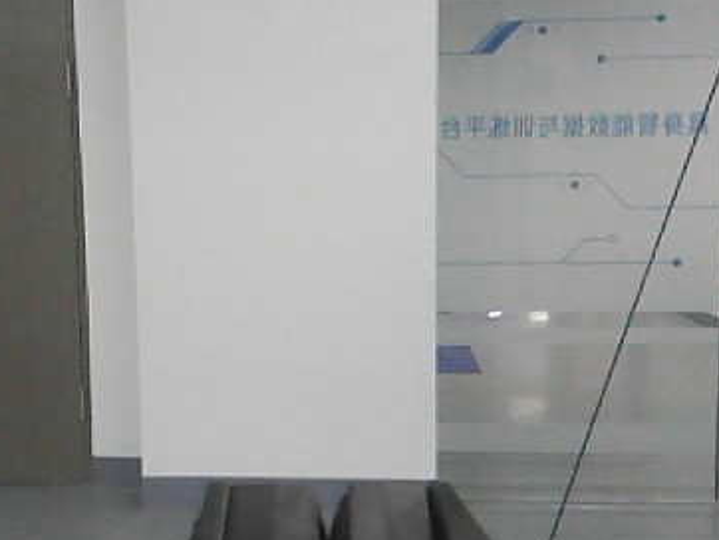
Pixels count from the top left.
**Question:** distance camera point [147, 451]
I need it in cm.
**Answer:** Approximately 323.3 cm

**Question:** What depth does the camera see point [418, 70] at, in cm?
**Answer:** Approximately 310.8 cm

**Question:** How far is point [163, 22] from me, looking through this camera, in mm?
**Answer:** Approximately 3124 mm

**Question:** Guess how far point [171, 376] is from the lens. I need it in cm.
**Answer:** Approximately 320.9 cm

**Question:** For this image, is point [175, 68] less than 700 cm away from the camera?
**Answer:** Yes

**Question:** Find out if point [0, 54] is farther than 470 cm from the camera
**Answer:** No

